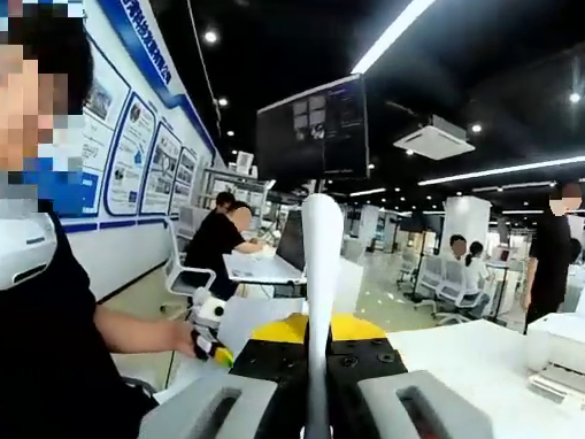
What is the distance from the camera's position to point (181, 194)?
12.451ft

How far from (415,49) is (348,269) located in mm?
2292

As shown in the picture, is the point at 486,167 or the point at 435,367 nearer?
the point at 435,367

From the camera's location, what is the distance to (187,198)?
422.2cm

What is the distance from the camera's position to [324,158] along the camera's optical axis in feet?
2.72

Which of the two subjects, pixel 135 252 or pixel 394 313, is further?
pixel 394 313

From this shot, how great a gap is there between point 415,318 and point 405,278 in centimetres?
208.8

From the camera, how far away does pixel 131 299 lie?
1.96 m

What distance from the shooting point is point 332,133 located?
78.6 cm

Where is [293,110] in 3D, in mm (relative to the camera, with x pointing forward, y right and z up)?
(916, -2, 441)

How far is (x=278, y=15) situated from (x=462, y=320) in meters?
4.20

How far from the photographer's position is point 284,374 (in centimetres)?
6.7

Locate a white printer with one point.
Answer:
(584, 354)

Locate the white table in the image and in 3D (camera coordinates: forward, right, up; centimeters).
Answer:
[466, 374], at (41.7, 44.1, -42.6)

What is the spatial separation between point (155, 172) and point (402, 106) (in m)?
3.28

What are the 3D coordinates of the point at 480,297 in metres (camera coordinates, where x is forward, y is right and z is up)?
(2.292, 2.375, -1.057)

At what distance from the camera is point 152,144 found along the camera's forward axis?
2.29 m

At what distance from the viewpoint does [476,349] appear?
53.8 centimetres

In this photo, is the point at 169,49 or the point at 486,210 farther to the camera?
the point at 486,210
